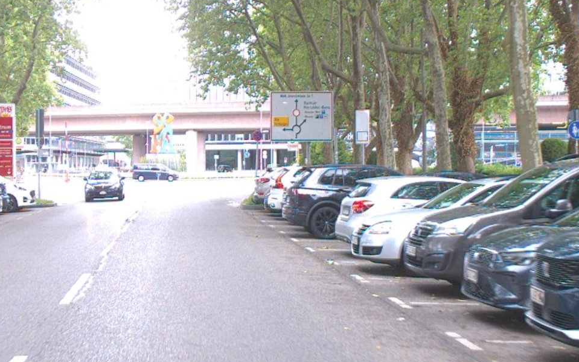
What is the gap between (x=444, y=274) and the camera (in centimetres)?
1236

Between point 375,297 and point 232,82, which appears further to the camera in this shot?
point 232,82

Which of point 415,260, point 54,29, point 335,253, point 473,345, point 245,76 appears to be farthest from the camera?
point 245,76

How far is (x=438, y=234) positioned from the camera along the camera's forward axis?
12.3 m

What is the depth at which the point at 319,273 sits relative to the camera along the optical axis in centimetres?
1467

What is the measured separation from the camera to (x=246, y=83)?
5431 cm

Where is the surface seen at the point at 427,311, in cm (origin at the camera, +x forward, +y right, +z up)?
(1086, 150, -136)

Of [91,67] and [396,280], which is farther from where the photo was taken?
[91,67]

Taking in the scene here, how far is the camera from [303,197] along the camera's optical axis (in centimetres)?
2213

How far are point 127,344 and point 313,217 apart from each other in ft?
46.1

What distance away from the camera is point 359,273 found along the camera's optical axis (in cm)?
1468

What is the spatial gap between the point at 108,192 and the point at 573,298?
3926cm

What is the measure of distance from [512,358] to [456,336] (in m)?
1.09

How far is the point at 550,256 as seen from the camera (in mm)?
8104

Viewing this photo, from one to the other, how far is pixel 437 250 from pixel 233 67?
44.9 m

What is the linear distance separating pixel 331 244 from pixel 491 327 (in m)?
10.5

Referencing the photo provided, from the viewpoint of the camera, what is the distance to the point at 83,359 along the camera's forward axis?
778 cm

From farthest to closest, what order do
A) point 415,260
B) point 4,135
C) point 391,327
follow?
point 4,135 → point 415,260 → point 391,327

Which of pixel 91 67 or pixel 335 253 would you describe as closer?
pixel 335 253

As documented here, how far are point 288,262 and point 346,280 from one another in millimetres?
2477

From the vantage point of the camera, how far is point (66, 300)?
36.5ft

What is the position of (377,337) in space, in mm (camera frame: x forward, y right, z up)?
(9203, 811, -1390)

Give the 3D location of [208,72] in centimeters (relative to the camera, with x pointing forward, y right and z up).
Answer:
(4937, -413, 529)
